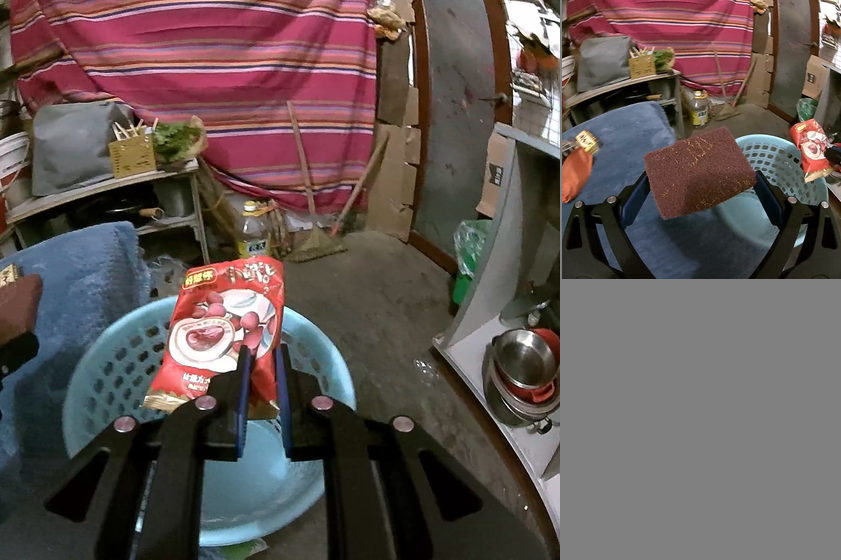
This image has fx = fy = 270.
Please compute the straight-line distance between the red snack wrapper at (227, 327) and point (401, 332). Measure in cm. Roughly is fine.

94 centimetres.

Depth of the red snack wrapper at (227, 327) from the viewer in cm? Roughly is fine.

14 centimetres.

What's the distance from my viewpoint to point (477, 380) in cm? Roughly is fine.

56 centimetres.

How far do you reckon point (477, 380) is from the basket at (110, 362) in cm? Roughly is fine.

84 centimetres.

